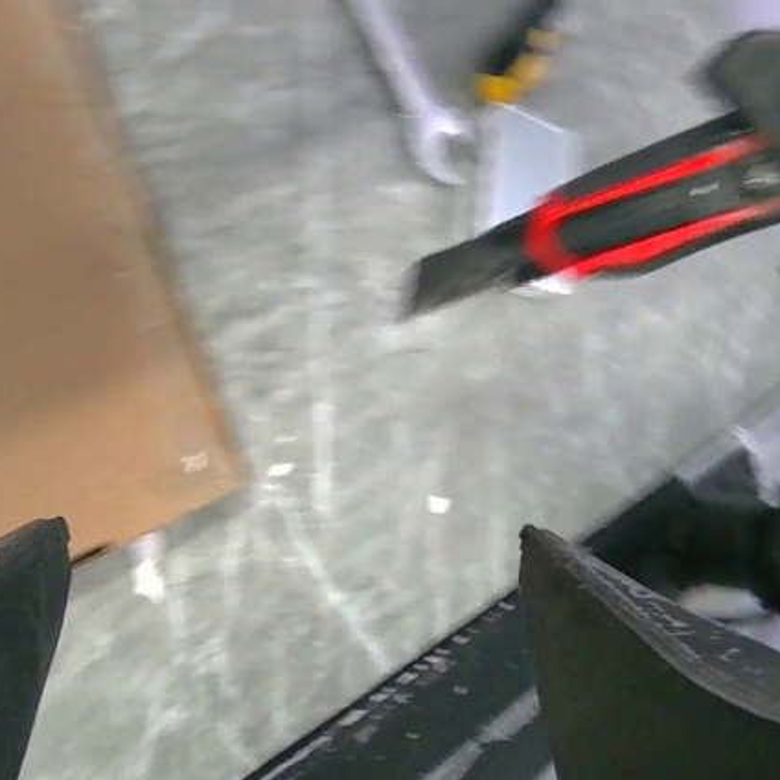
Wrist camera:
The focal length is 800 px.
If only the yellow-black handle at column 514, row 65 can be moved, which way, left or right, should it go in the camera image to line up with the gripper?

left

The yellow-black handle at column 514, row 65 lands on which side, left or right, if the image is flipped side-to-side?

left

